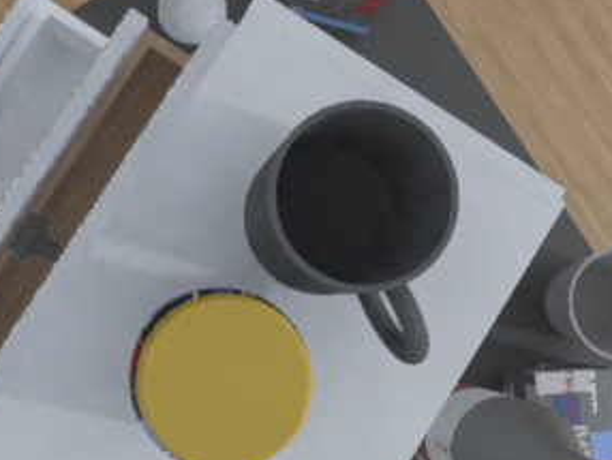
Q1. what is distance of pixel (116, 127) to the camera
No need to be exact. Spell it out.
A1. Sixty-two centimetres

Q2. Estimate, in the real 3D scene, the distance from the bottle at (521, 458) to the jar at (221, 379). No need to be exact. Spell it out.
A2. Thirty-two centimetres

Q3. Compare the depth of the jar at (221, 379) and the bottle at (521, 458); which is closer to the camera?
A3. The jar

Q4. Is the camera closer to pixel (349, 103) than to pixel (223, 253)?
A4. Yes

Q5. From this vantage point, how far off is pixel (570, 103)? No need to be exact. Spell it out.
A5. One hundred fifty-eight centimetres

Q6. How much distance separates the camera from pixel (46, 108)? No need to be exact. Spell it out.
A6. Seventy centimetres

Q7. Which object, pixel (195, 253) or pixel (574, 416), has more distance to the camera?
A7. Pixel (574, 416)

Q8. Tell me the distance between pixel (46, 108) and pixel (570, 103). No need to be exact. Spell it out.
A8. One hundred eight centimetres

